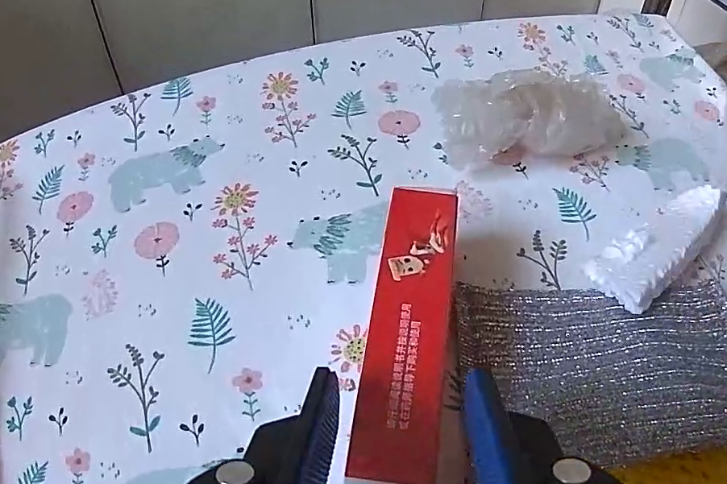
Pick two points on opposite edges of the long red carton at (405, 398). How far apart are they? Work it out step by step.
Physical size ≈ 2.3 cm
Edges: (358, 392), (442, 403)
Apparent size = √((442 - 358)² + (403 - 392)²) = 85 px
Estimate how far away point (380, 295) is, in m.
0.153
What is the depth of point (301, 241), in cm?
21.2
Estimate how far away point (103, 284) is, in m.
0.193
